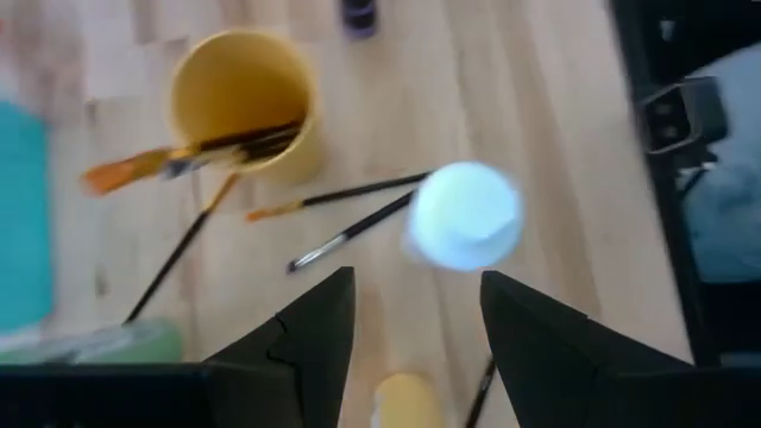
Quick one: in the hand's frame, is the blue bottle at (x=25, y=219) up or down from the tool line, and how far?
down 0.041 meters
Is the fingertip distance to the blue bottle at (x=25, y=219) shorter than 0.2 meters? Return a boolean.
false
